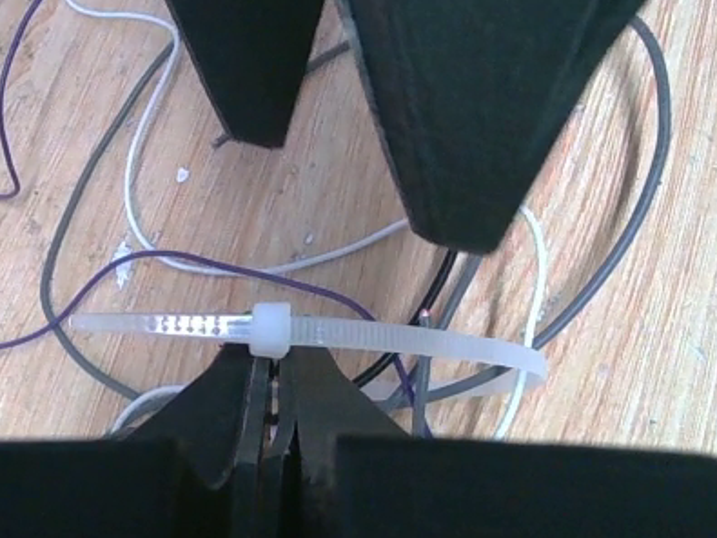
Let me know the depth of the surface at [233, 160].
Approximately 9.0 inches.
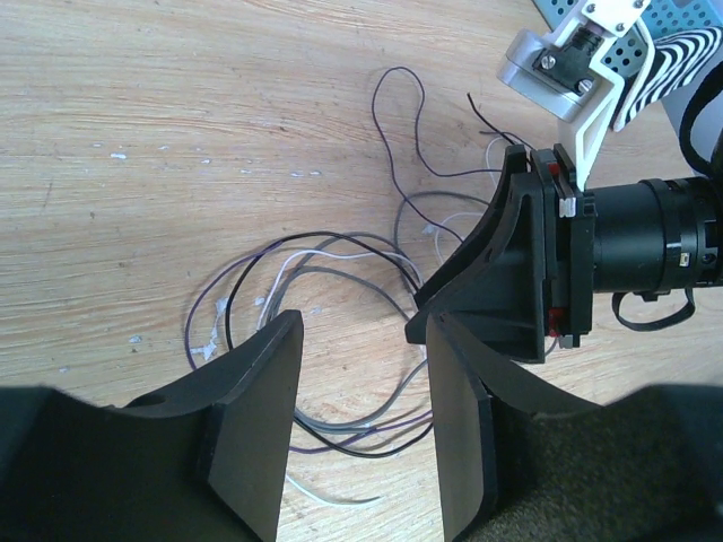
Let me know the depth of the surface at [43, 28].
Approximately 10.8 inches.
